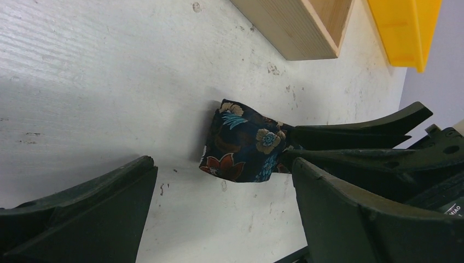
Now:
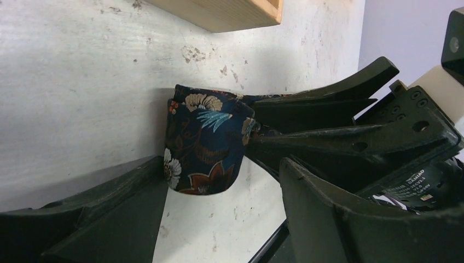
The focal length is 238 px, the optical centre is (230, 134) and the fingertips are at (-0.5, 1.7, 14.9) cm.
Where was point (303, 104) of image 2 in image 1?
[341, 133]
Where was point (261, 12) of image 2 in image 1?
[327, 46]
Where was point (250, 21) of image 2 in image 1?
[317, 53]
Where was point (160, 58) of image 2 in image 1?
[255, 64]
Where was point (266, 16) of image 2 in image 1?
[330, 49]
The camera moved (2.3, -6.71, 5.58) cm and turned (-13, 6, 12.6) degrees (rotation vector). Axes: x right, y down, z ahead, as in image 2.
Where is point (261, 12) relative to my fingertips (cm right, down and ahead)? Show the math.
In image 1: (327, 46)
Lens distortion: small
Without the rotation = (327, 46) rotated by (13, -6, -12.6) degrees = (280, -37)
Disparity in y = -37 - 12 = -49 px
Pixels from centre = -37 - 134 = -171 px
Depth = (focal length * move down - pixels from centre * move ahead) / disparity = (238 * (-6.71) - (-171) * 5.58) / (-49) = (-1596.98 - (-954.18)) / (-49) = -642.8 / (-49) = 13.1 cm
Right of the camera = (x - centre x) * depth / focal length = (261 - 230) * 13.1 / 238 = 1.7 cm
Down from the camera = (y - centre y) * depth / focal length = (12 - 134) * 13.1 / 238 = -6.7 cm
Offset = (right, down, depth) - fingertips = (1.7, -6.7, 13.1) - (-0.5, 1.7, 14.9) = (2.2, -8.4, -1.8) cm
Is that point where the fingertips would close? no
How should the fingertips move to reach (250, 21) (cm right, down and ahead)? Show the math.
In image 1: (317, 53)
Lens distortion: small
Without the rotation = (317, 53) rotated by (13, -6, -12.6) degrees = (271, -26)
Disparity in y = -26 - 21 = -47 px
Pixels from centre = -26 - 134 = -160 px
Depth = (focal length * move down - pixels from centre * move ahead) / disparity = (238 * (-6.71) - (-160) * 5.58) / (-47) = (-1596.98 - (-892.8)) / (-47) = -704.18 / (-47) = 15.0 cm
Right of the camera = (x - centre x) * depth / focal length = (250 - 230) * 15.0 / 238 = 1.3 cm
Down from the camera = (y - centre y) * depth / focal length = (21 - 134) * 15.0 / 238 = -7.1 cm
Offset = (right, down, depth) - fingertips = (1.3, -7.1, 15.0) - (-0.5, 1.7, 14.9) = (1.8, -8.8, 0.1) cm
Is that point where the fingertips would close? no
